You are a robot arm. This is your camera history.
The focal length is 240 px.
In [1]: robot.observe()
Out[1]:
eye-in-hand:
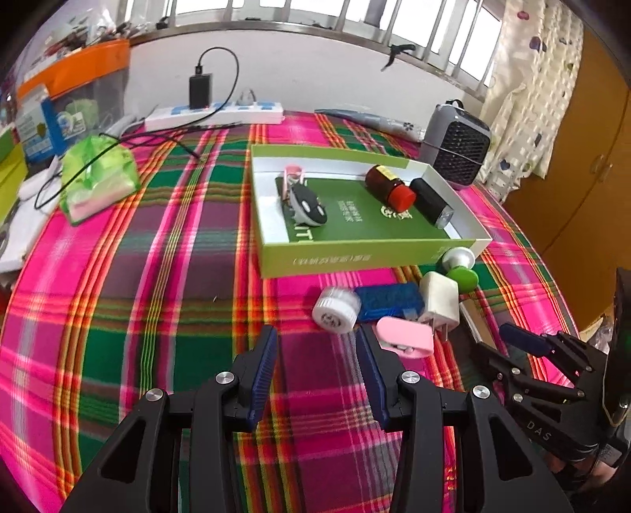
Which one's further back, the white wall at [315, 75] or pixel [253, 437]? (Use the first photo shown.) white wall at [315, 75]
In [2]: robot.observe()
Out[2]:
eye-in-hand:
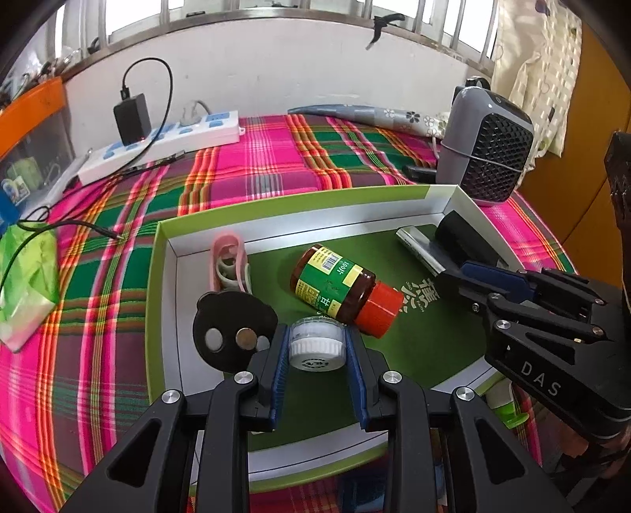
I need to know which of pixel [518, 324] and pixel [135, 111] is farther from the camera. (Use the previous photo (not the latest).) pixel [135, 111]
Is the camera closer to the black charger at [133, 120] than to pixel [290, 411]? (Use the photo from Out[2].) no
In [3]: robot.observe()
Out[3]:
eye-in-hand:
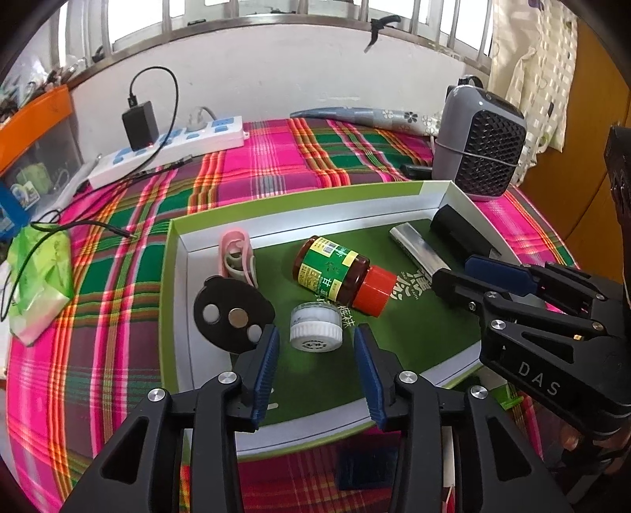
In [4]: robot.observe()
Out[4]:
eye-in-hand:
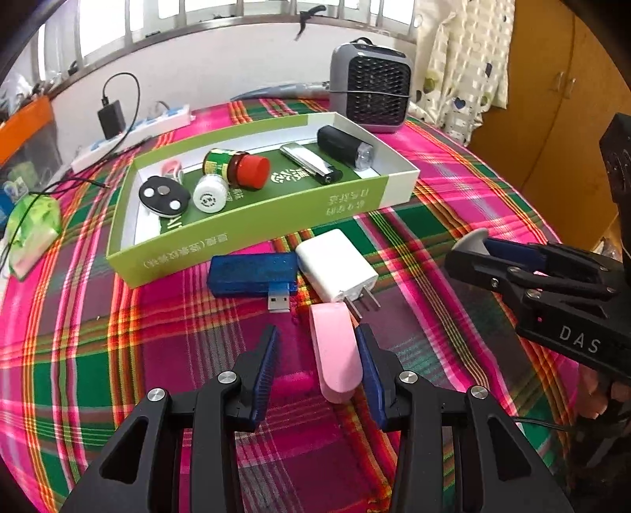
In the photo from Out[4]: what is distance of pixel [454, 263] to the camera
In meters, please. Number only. 0.127
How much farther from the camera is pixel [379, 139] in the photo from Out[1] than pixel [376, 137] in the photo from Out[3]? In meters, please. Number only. 0.087
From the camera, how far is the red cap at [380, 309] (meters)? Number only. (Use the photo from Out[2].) 0.115
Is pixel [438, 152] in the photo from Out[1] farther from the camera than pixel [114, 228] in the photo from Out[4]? yes
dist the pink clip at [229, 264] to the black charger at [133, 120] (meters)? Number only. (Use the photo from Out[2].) 0.275
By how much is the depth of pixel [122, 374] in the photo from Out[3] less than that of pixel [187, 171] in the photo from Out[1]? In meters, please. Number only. 0.127
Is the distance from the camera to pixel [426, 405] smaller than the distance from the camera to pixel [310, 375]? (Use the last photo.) yes
